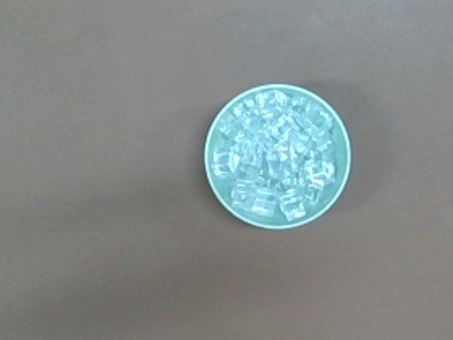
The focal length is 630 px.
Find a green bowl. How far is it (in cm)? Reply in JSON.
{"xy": [275, 221], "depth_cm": 60.0}
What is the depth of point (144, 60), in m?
0.61
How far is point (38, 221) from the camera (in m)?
0.64
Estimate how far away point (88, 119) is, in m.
0.62
